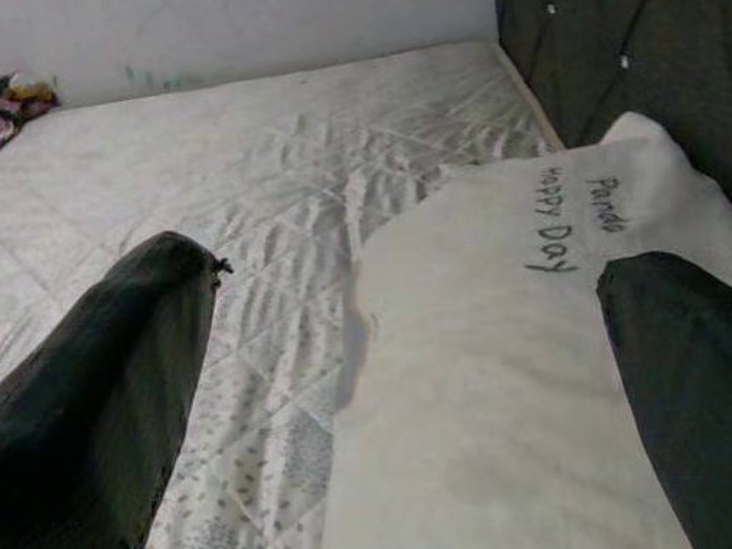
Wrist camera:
**Which lies at the greater depth: the surface at (543, 452) or the surface at (665, 129)?**
Comparing how far the surface at (543, 452) and the surface at (665, 129) are from the camera, the farther is the surface at (665, 129).

**Please verify whether the lens is less than 4 cm from the surface at (658, 379). Return a boolean.**
false

**In this image, which is closer: the surface at (709, 179) or the surface at (569, 403)?**
Checking the surface at (709, 179) against the surface at (569, 403), the one with less depth is the surface at (569, 403).

**How far is the surface at (311, 174) from the surface at (665, 129)? No need to be exact.**
The actual distance between the surface at (311, 174) and the surface at (665, 129) is close to 52 cm.

**I need the actual distance from the surface at (189, 543) to the surface at (658, 379), not the on-screen one. No need to be exact.**
From the surface at (189, 543) to the surface at (658, 379) it is 46 cm.

**Quick one: depth of the surface at (189, 543)? No need to be exact.**
The surface at (189, 543) has a depth from the camera of 47 cm.

